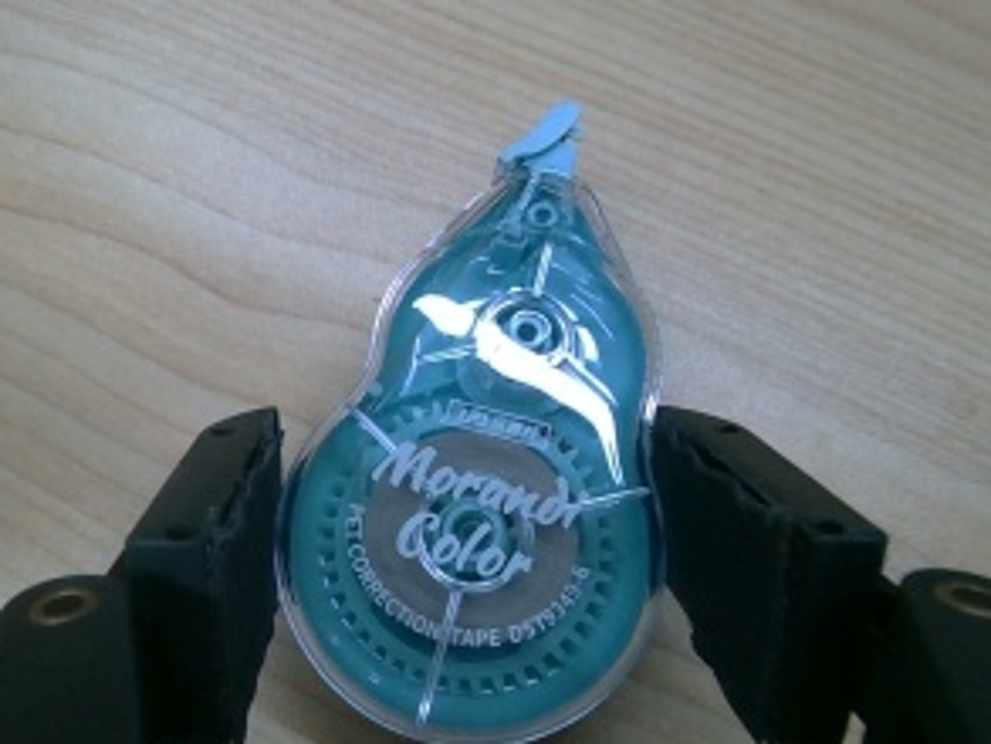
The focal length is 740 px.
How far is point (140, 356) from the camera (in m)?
0.12
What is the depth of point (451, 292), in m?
0.09
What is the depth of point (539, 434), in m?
0.09
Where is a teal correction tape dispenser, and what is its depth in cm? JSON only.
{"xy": [468, 549], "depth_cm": 8.2}
